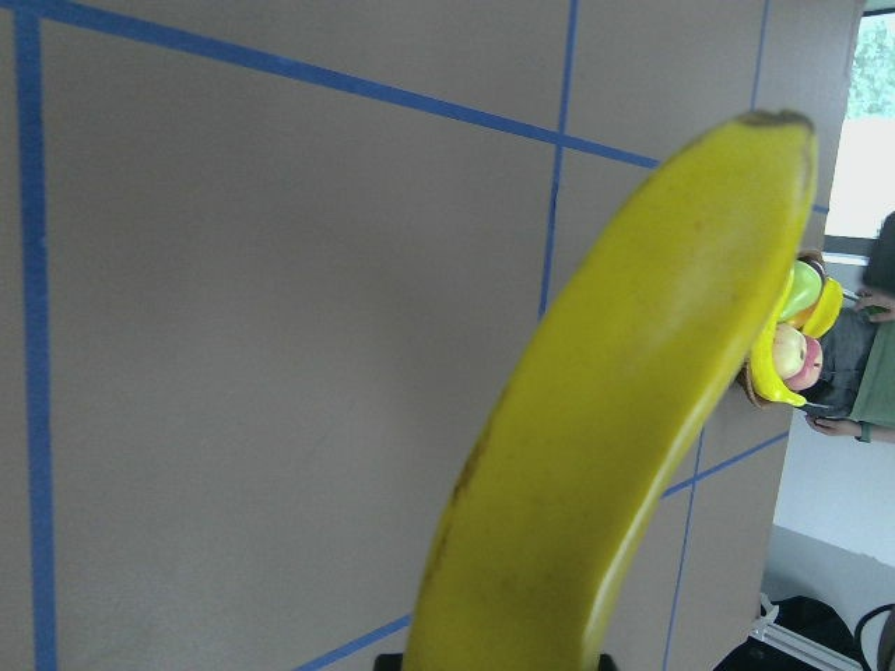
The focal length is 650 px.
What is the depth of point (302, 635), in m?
0.453
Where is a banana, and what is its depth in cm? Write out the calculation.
Pixel: (623, 373)
Opposite edges: (523, 353), (694, 439)
Span in pixels = √((694 - 523)² + (439 - 353)²) = 191 px
True span ≈ 3.4 cm
Depth = focal length · true span / span in pixels = 650 · 3.4 / 191 = 11.6 cm
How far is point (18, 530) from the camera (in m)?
0.314
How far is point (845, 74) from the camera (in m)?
1.048
